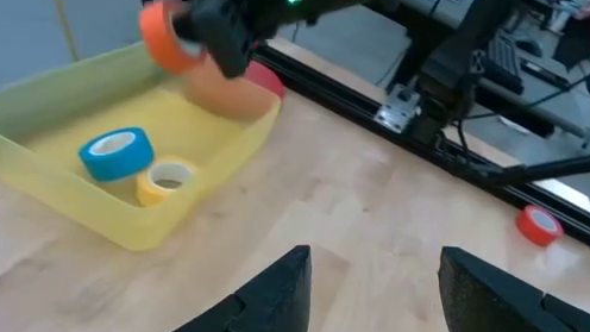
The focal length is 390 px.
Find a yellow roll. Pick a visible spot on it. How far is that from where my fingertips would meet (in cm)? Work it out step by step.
Where the fingertips would meet: at (373, 258), depth ≈ 11.0 cm
Yellow roll: at (171, 170), depth ≈ 39.1 cm
Ahead = object depth - fingertip depth = 39.1 - 11.0 = 28.1 cm
Right of the fingertips ≈ -17.8 cm
Down from the fingertips ≈ -4.0 cm
Straight-line distance = √(ahead² + right² + down²) = √(28.1² + (-17.8)² + (-4.0)²) = 33.5 cm
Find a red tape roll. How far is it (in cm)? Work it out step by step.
Position in the image: (539, 226)
Opposite edges: (522, 210), (553, 241)
Apparent size = √((553 - 522)² + (241 - 210)²) = 44 px
Physical size ≈ 6.2 cm
Depth = focal length × physical size / apparent size = 390 × 6.2 / 44 = 55.0 cm
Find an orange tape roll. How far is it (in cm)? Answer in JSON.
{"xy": [176, 55], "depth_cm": 30.4}
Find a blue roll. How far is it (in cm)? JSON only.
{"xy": [115, 155], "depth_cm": 35.2}
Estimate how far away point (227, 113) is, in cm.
52.1
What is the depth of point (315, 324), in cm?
34.8
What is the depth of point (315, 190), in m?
0.483
